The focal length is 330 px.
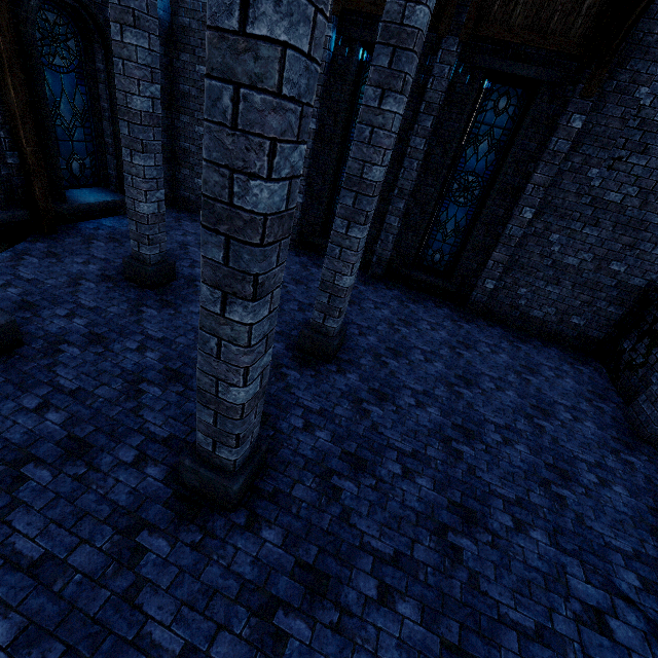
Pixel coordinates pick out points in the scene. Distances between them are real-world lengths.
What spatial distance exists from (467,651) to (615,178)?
9114 millimetres

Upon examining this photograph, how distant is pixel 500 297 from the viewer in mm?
9188

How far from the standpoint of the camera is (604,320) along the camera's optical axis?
8547 mm

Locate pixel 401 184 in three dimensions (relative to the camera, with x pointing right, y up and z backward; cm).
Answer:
(192, 383, -873)

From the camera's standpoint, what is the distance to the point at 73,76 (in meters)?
7.74

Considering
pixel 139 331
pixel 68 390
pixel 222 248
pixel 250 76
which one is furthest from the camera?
pixel 139 331

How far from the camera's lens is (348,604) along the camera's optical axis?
3.12 metres

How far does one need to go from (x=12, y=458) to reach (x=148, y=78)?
5567 millimetres

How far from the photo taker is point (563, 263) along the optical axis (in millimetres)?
8305

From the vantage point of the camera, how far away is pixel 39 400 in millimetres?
4152

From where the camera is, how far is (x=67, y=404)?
13.8ft

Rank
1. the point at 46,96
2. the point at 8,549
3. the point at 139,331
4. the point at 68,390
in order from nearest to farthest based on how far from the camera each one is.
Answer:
the point at 8,549, the point at 68,390, the point at 139,331, the point at 46,96

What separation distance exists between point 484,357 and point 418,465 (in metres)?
4.01

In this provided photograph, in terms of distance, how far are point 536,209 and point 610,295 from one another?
9.53 ft

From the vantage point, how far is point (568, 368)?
8109 mm

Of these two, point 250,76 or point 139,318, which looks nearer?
point 250,76

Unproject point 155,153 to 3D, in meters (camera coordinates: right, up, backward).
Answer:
(-3.04, 3.08, -5.77)

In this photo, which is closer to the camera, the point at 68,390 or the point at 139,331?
the point at 68,390

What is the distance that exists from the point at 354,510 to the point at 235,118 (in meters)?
3.99

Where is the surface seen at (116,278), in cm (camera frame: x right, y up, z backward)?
(-445, 107, -690)

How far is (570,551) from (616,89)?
8524 mm

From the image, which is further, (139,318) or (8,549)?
(139,318)

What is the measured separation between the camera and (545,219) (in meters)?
8.03
